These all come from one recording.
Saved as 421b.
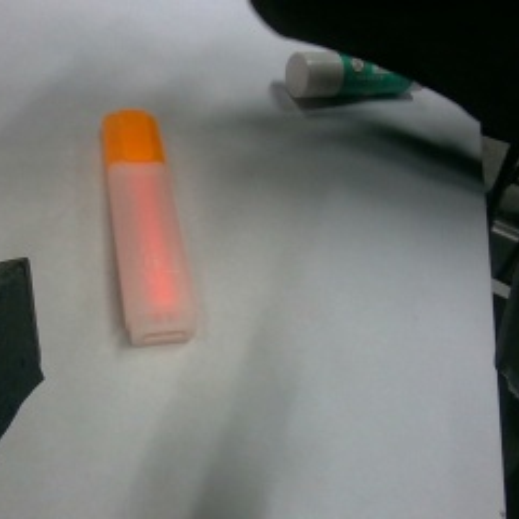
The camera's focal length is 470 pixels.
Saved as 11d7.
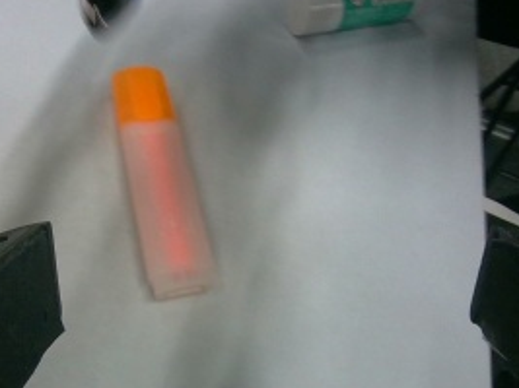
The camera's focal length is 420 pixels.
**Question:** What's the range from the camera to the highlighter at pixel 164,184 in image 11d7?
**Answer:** 17.5 centimeters

